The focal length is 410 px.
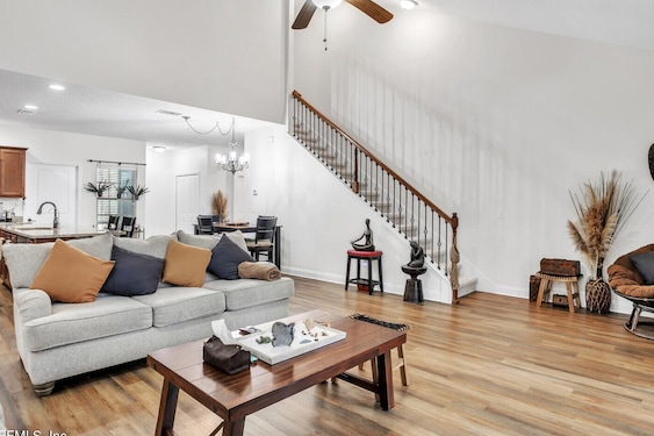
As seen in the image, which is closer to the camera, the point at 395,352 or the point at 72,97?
the point at 395,352

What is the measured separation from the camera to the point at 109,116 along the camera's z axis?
21.7ft

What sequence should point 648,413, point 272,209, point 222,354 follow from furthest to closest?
point 272,209, point 648,413, point 222,354

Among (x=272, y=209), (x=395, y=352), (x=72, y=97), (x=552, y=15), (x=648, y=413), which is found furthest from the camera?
(x=272, y=209)

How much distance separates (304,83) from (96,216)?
564cm

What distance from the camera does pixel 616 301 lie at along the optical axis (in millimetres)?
5133

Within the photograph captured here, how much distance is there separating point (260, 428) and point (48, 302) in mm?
1785

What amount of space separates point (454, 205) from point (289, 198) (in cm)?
286

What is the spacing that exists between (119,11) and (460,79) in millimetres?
4907

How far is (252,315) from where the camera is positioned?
12.9ft

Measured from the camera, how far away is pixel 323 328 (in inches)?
105

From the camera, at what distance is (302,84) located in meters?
8.42

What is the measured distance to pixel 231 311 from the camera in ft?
12.4

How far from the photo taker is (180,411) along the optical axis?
8.31 ft

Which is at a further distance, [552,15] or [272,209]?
[272,209]

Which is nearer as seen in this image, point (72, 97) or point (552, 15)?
point (552, 15)

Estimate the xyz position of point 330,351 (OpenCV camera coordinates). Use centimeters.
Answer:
(2, 76, 235)

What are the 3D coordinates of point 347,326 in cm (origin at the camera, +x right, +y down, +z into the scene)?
(14, 75, 286)

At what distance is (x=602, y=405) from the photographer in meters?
2.76

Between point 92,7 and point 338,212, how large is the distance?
14.3 feet

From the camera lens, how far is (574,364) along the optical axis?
11.3 ft

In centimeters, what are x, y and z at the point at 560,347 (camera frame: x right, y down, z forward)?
(215, 119, 387)

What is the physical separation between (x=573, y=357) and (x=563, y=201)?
262 centimetres
